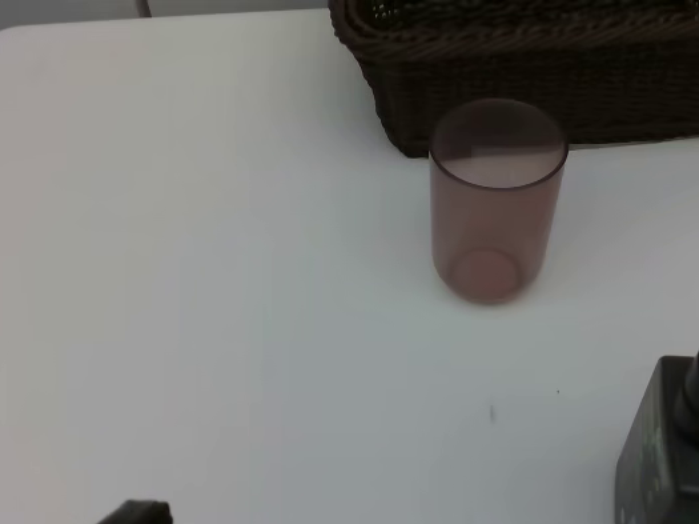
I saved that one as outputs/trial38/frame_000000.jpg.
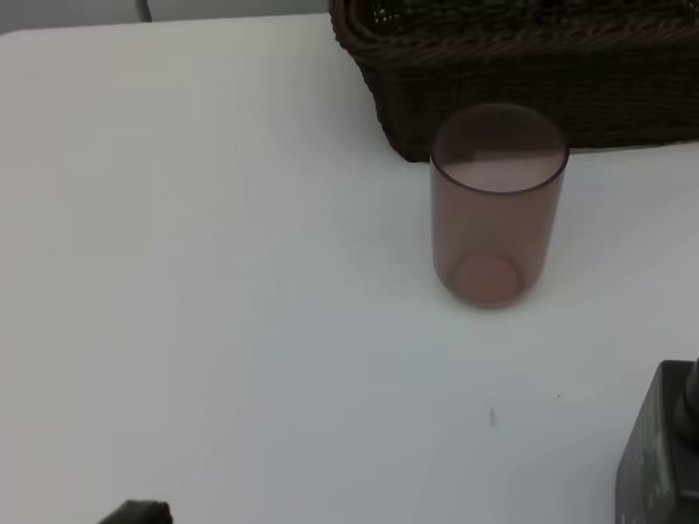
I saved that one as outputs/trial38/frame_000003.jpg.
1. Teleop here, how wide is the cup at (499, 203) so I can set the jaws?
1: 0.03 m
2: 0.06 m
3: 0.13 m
2
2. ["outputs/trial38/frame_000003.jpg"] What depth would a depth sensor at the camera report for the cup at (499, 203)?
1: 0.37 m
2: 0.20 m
1
